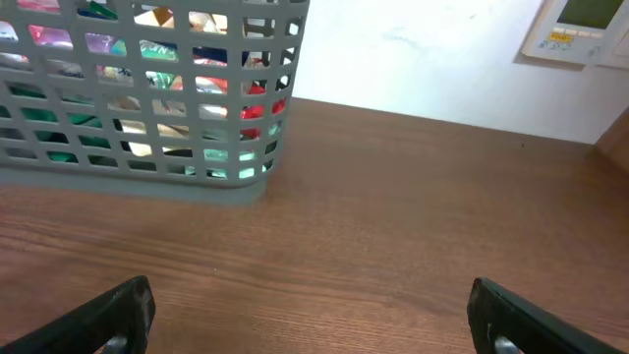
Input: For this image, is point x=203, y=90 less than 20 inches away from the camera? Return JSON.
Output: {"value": true}
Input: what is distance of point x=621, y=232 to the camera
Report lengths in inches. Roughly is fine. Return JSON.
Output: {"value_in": 16}
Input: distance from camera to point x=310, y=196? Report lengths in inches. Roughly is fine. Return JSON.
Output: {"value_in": 15}
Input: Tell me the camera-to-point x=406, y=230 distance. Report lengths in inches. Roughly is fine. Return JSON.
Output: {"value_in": 14}
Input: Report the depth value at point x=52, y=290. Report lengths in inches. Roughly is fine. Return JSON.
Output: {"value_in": 10}
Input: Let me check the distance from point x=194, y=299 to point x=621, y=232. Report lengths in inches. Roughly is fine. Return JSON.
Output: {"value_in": 21}
